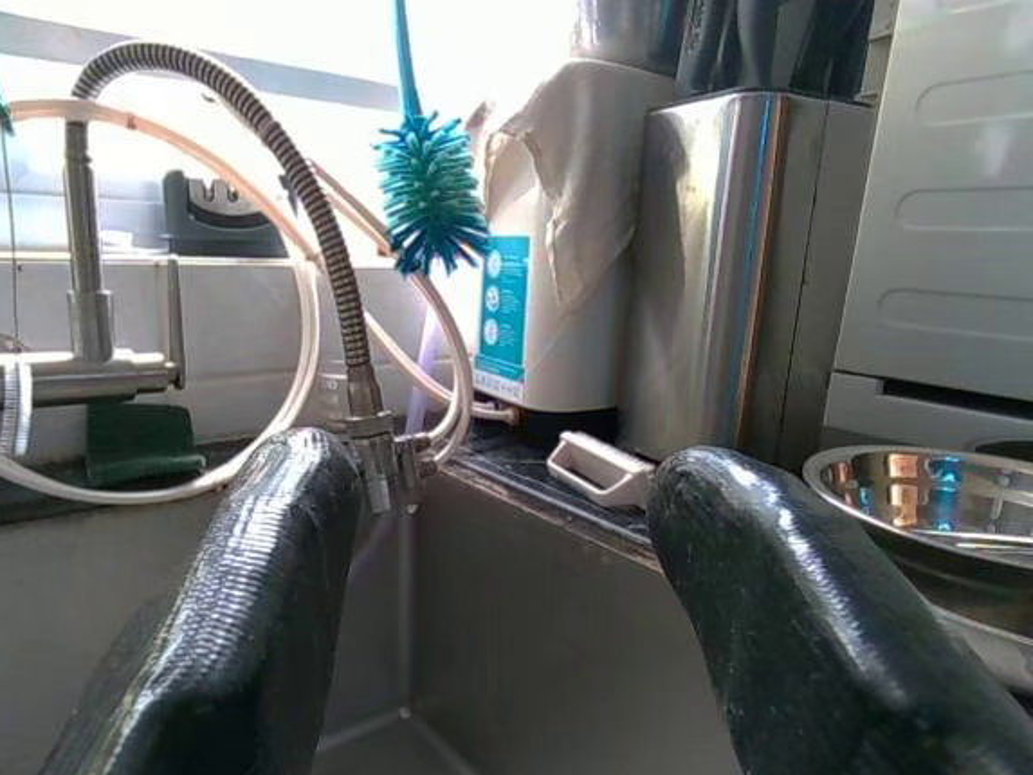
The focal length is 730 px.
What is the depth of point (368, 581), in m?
0.54
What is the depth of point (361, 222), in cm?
40.0
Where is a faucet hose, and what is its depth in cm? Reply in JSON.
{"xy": [332, 273], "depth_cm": 37.1}
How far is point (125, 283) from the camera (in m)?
0.44
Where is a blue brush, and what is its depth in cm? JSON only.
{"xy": [426, 190], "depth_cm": 40.4}
